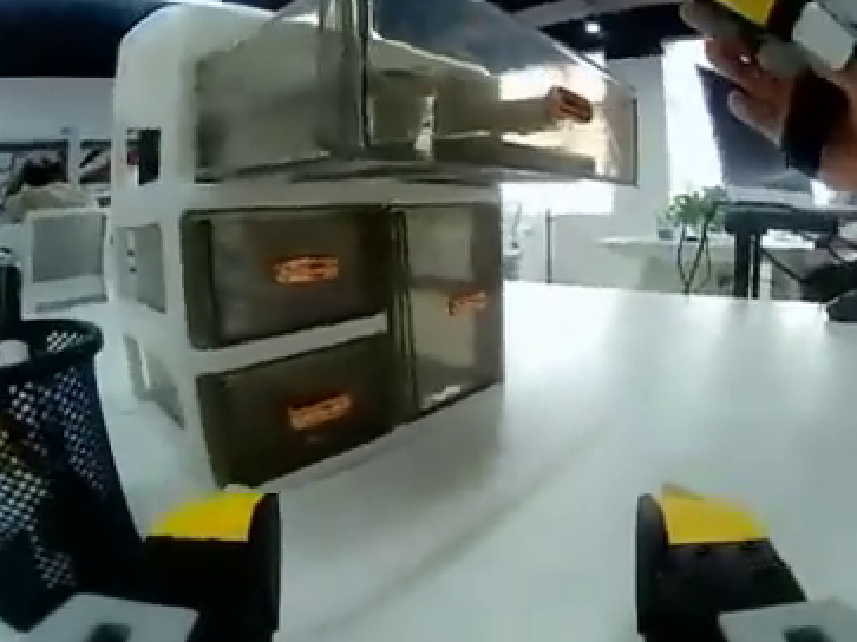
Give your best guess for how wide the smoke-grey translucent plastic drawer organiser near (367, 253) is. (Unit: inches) 2.3
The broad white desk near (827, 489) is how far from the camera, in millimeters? 174
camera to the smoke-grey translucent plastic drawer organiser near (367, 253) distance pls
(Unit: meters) 0.259
